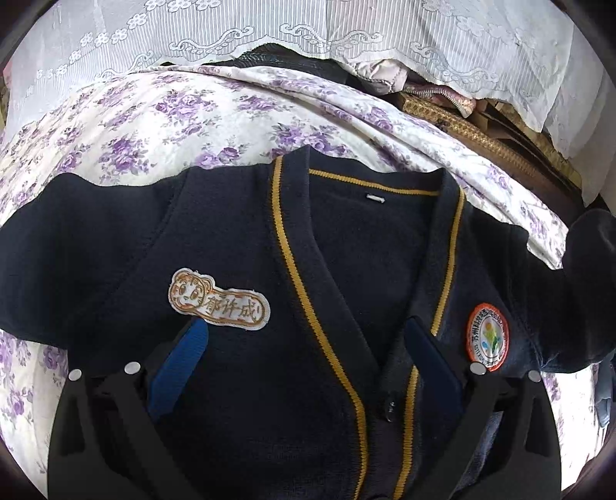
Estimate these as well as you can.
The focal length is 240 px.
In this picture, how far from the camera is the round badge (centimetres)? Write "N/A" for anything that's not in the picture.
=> 12.0
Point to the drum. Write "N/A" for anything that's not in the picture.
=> N/A
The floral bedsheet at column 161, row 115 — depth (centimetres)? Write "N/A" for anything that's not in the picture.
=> 18.3
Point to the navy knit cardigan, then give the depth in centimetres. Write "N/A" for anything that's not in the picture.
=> column 239, row 384, 9.6 cm
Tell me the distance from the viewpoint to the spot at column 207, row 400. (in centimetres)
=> 8.9
